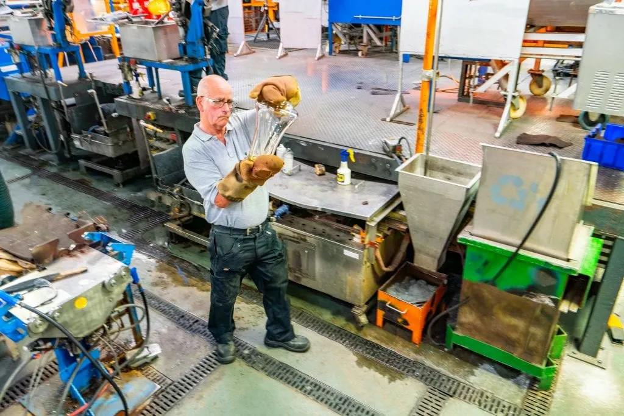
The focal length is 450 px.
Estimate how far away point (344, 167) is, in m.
2.982
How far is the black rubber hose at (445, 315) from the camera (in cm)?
262.8
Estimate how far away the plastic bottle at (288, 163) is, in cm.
317.8
